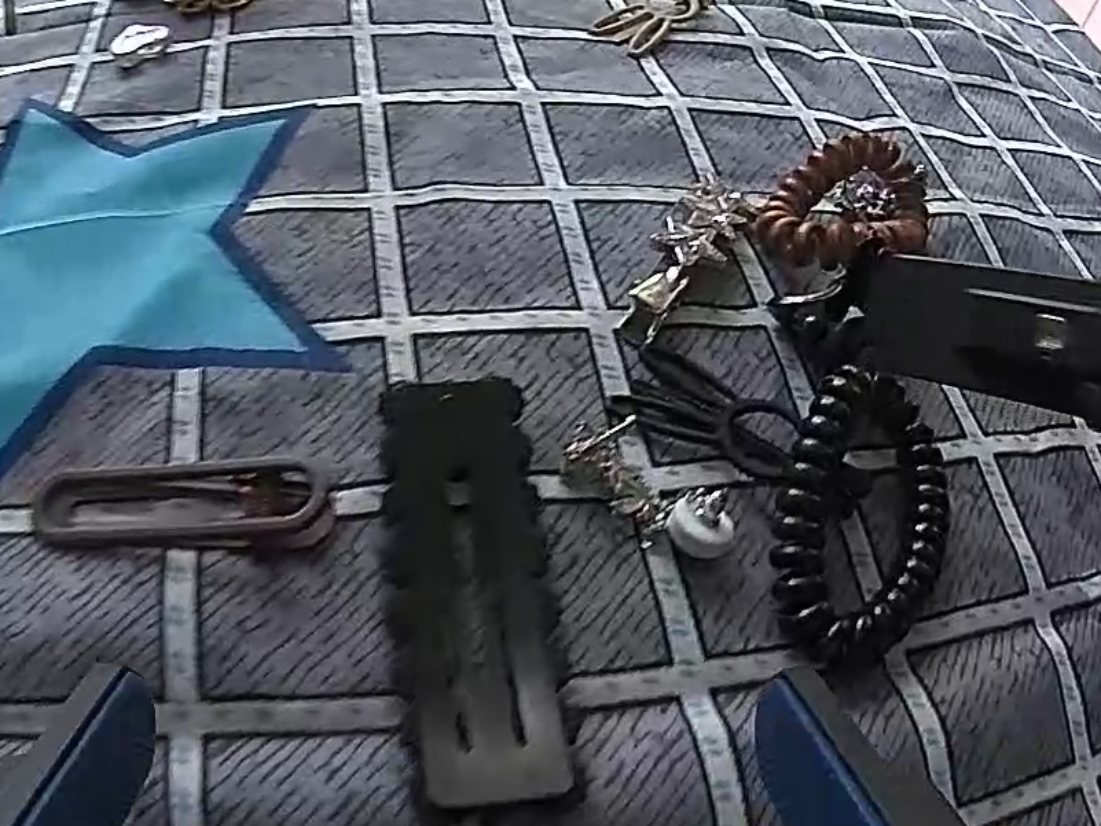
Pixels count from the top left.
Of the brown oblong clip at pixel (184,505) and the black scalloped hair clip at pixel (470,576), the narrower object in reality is the brown oblong clip.
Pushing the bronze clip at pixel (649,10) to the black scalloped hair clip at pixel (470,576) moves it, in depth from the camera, closer
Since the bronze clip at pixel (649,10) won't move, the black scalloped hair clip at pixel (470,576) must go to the right in the image to meet it.
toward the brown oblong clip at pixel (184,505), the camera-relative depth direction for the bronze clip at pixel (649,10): closer
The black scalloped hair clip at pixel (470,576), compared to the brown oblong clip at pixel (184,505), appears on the right side in the image.
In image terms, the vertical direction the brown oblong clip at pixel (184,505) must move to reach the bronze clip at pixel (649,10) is up.
